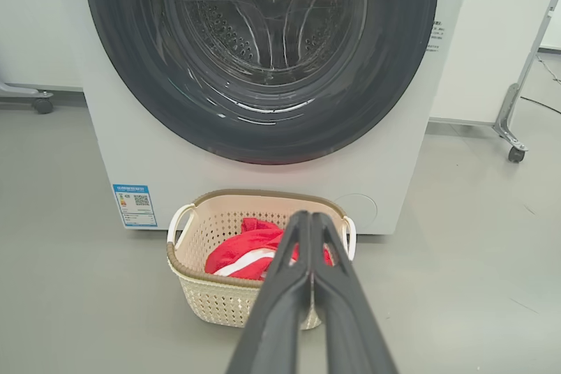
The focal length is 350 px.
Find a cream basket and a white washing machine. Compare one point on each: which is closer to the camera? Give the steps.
Cream basket: at (220, 296), depth ~ 46.4 cm
White washing machine: at (264, 26), depth ~ 51.1 cm
Compare the depths: 46.4 < 51.1
Closer: cream basket
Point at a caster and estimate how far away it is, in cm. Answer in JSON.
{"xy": [518, 153], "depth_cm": 110.3}
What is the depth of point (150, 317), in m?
0.540
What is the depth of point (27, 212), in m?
0.718
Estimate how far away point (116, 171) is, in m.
0.599
